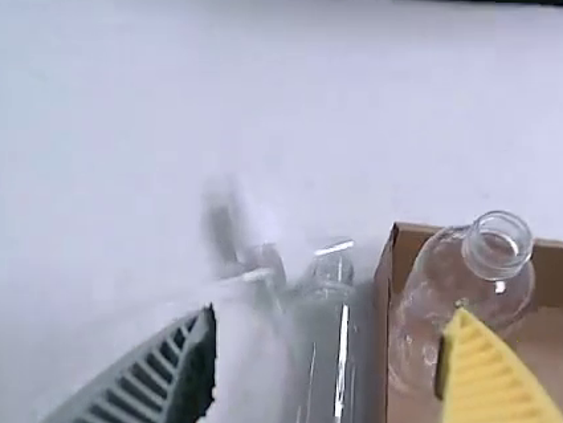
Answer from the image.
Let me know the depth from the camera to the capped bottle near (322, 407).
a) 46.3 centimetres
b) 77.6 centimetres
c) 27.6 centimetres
c
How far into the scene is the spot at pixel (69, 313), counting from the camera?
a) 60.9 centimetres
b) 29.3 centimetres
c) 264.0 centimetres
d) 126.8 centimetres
b
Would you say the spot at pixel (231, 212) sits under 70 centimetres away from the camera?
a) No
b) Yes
b
